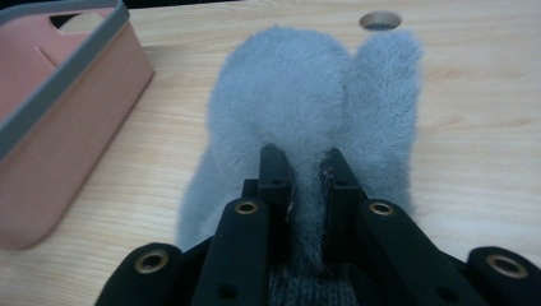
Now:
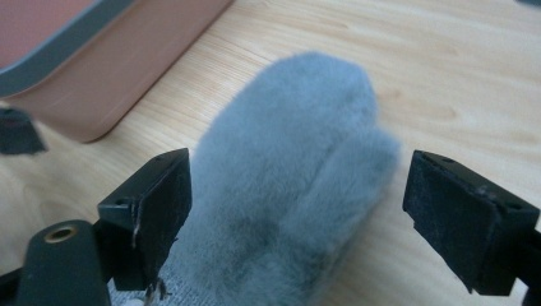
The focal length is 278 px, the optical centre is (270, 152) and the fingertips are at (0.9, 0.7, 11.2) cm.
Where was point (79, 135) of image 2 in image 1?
[20, 239]
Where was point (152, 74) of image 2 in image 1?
[89, 159]
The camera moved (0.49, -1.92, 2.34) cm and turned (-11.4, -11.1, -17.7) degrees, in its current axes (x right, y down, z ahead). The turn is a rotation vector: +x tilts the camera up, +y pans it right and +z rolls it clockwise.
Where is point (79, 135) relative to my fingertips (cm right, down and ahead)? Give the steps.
Match in image 1: (20, 239)
Lens distortion: small
With the camera's turn undone = (20, 239) rotated by (11.4, 11.1, 17.7) degrees = (102, 114)
Parallax in x = 102 − 79 = 23 px
Pixels from centre = 102 − 270 = -168 px
Depth = (focal length × move right − pixels from centre × move ahead) ÷ parallax = (278 × 0.49 − (-168) × 2.34) ÷ 23 = (136.22 − (-393.12)) ÷ 23 = 529.34 ÷ 23 = 23.0 cm
Right of the camera = (x − centre x) × depth ÷ focal length = (79 − 270) × 23.0 ÷ 278 = -15.8 cm
Down from the camera = (y − centre y) × depth ÷ focal length = (135 − 152) × 23.0 ÷ 278 = -1.4 cm
Offset = (right, down, depth) − fingertips = (-15.8, -1.4, 23.0) − (0.9, 0.7, 11.2) = (-16.7, -2.1, 11.8) cm
Would the fingertips close on that exact spot? no
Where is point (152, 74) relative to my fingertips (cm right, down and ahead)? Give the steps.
Match in image 1: (89, 159)
Lens distortion: small
With the camera's turn undone = (89, 159) rotated by (11.4, 11.1, 17.7) degrees = (167, 62)
Parallax in x = 167 − 152 = 15 px
Pixels from centre = 167 − 270 = -103 px
Depth = (focal length × move right − pixels from centre × move ahead) ÷ parallax = (278 × 0.49 − (-103) × 2.34) ÷ 15 = (136.22 − (-241.02)) ÷ 15 = 377.24 ÷ 15 = 25.1 cm
Right of the camera = (x − centre x) × depth ÷ focal length = (152 − 270) × 25.1 ÷ 278 = -10.7 cm
Down from the camera = (y − centre y) × depth ÷ focal length = (74 − 152) × 25.1 ÷ 278 = -7.0 cm
Offset = (right, down, depth) − fingertips = (-10.7, -7.0, 25.1) − (0.9, 0.7, 11.2) = (-11.6, -7.7, 13.9) cm
Would the fingertips close on that exact spot? no
